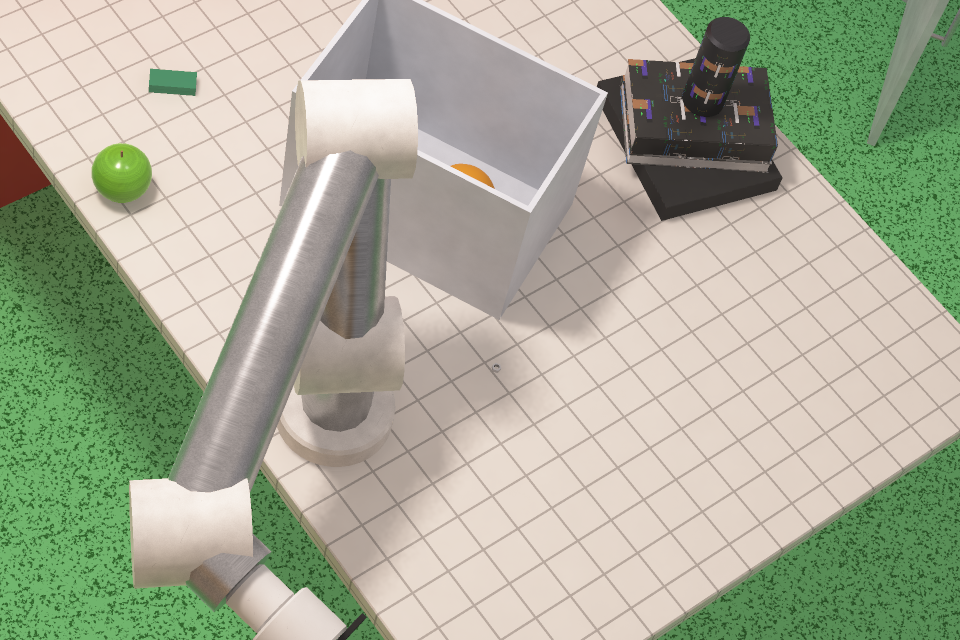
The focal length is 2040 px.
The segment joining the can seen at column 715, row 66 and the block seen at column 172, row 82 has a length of 2 feet.
